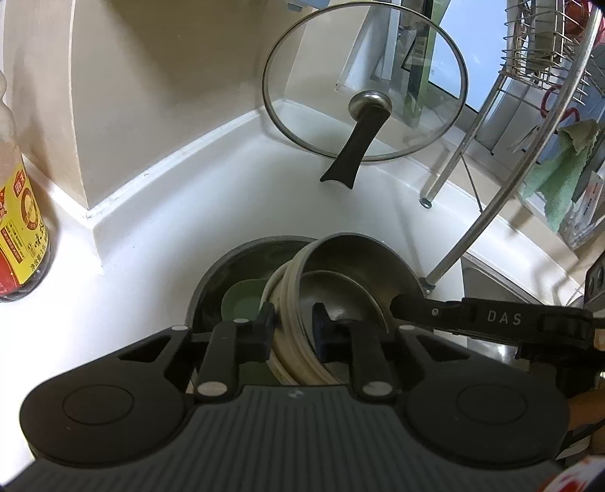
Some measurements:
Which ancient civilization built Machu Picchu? The Inca
Compare the rack leg at pixel [492, 211] with the surface at [100, 229]: which one is closer to the camera? Answer in a sentence. Of the two, the rack leg at pixel [492, 211] and the surface at [100, 229], the one nearest the camera is the surface at [100, 229].
Order the surface at [219, 382] and the surface at [168, 183] by distance to the camera: which is closest? Answer in a sentence. The surface at [219, 382] and the surface at [168, 183] differ in depth, and the closer of them is the surface at [219, 382].
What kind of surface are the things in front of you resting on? A white kitchen countertop
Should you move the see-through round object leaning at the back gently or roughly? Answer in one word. Gently
The pot at pixel [212, 288] is how far from the camera? Answer in a sentence. The image puts the pot at pixel [212, 288] at a depth of 21.1cm.
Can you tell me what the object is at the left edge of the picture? It's a bottle with a yellow and red label.
Which one is more in the foreground, the surface at [280, 201] or the surface at [274, 133]? Answer in a sentence. Comparing the surface at [280, 201] and the surface at [274, 133], the smaller distance from the camera belongs to the surface at [280, 201].
